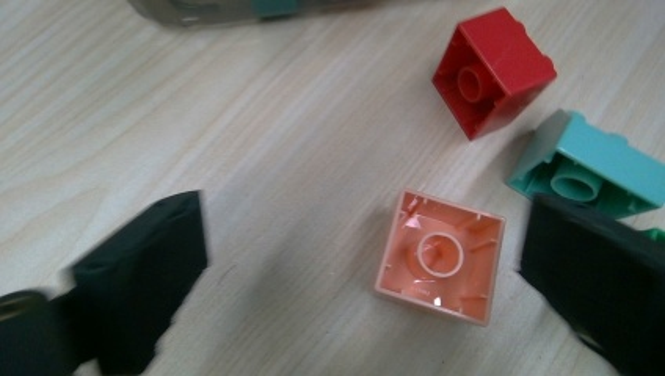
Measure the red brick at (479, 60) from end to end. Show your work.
Real span ~ 3.7 cm
Endpoints: (455, 30), (519, 111)
Span in pixels = sqrt((519 - 455)**2 + (111 - 30)**2) = 103 px
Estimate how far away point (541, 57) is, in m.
0.110
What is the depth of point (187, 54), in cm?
14.9
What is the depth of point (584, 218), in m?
0.072
